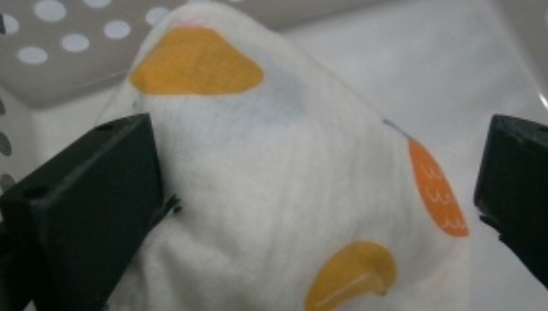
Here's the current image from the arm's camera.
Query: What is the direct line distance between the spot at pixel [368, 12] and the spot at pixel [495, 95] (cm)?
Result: Roughly 6.0 centimetres.
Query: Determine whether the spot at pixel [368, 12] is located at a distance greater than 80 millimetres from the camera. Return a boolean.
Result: true
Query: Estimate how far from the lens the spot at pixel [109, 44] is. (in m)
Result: Approximately 0.149 metres.
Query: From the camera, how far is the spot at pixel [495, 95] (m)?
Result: The spot at pixel [495, 95] sits about 0.156 metres away.
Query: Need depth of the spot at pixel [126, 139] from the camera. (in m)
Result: Its depth is about 0.089 metres.
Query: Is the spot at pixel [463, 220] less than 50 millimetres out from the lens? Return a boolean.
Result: false
